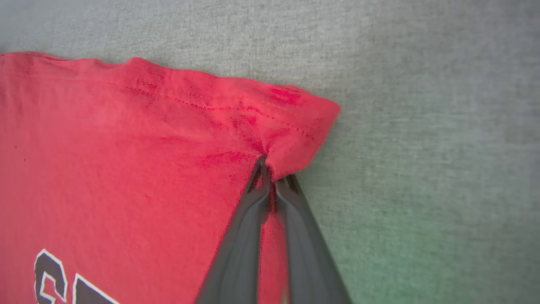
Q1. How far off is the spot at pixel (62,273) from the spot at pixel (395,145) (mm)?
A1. Roughly 237 mm

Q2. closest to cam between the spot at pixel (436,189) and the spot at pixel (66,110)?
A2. The spot at pixel (436,189)

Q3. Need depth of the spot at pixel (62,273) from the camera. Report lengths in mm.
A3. Roughly 145 mm

